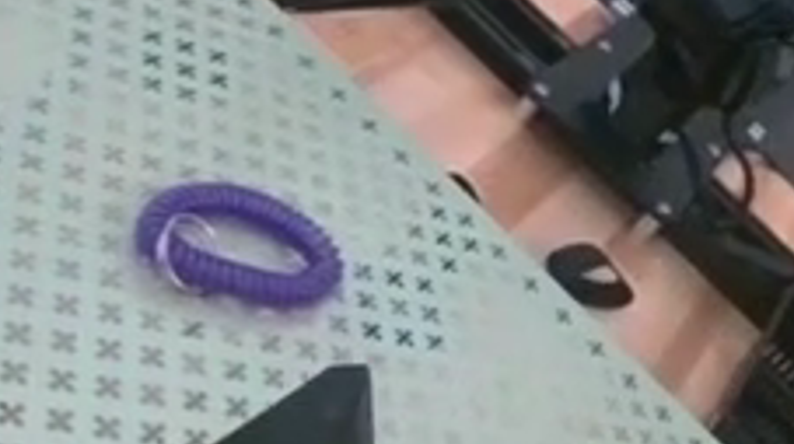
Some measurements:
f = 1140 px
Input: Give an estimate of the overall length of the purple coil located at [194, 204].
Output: 60 millimetres
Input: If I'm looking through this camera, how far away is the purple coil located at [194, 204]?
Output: 323 millimetres
